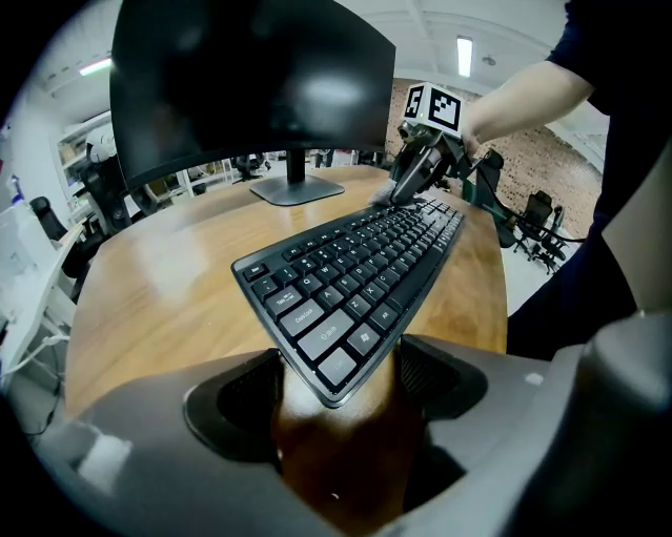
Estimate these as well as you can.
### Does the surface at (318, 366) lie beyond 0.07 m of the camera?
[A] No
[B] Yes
[B] Yes

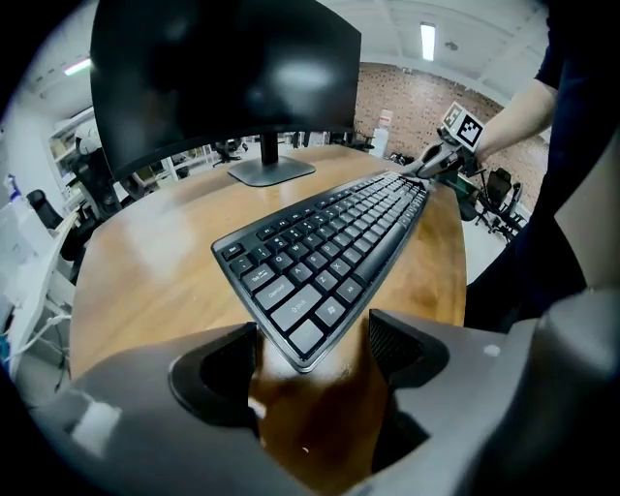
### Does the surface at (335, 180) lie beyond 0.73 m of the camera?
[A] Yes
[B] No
[B] No

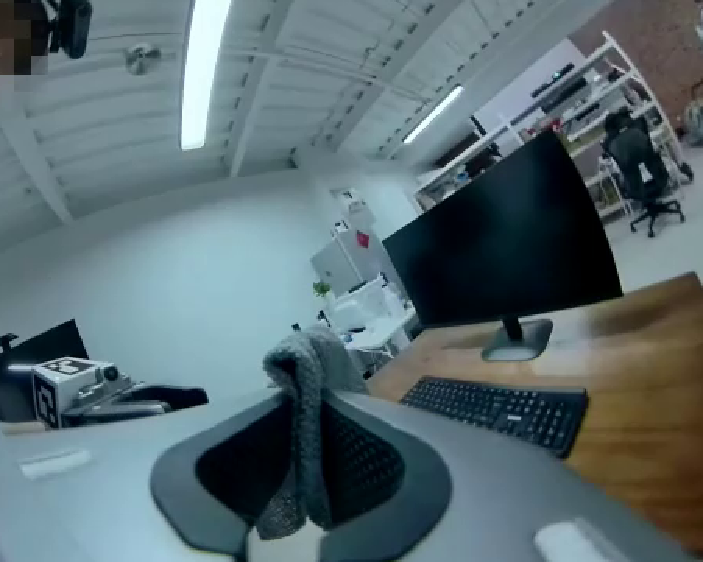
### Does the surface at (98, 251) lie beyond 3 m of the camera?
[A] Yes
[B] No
[B] No

